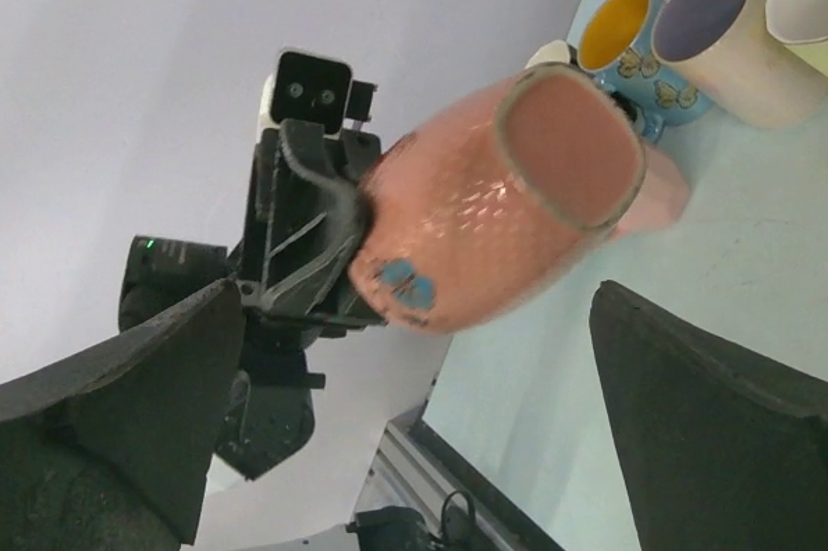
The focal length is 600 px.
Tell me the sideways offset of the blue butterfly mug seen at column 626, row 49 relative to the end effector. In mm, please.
173mm to the right

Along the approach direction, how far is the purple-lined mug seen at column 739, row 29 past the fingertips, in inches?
About 11in

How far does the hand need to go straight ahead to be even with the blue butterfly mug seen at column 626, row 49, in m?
About 0.35m

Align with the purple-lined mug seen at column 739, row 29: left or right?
Right

